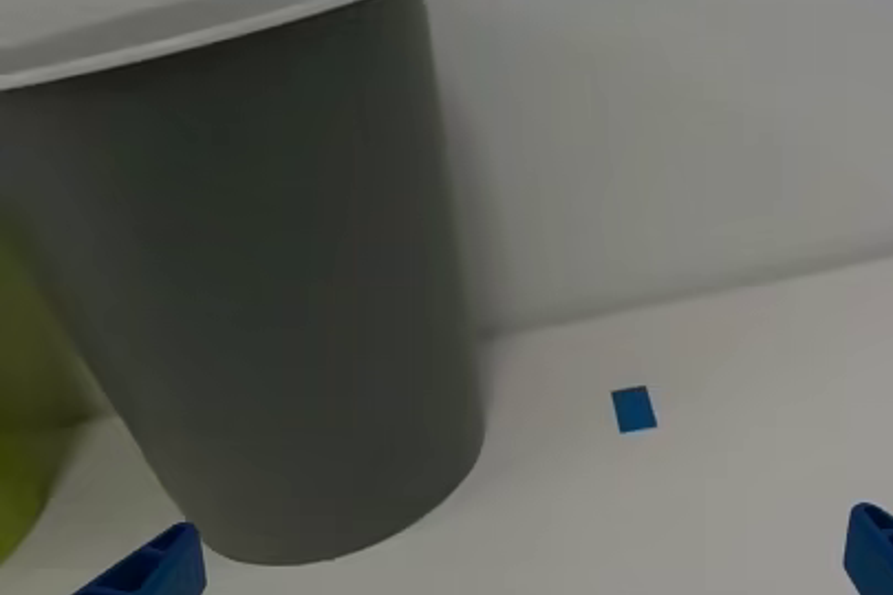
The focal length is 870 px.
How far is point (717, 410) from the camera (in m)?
0.430
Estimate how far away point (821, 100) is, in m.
0.494
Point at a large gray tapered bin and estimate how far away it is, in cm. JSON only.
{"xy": [267, 287], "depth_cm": 31.5}
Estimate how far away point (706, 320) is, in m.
0.512
